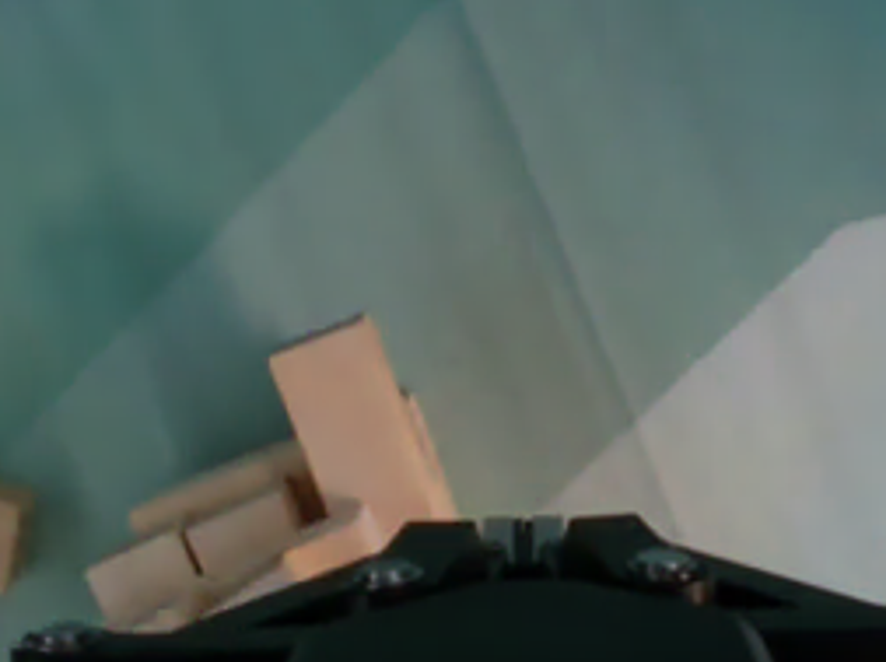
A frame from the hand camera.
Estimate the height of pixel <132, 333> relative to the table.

approx. 0.0 cm

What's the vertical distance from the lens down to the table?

approx. 42.8 cm

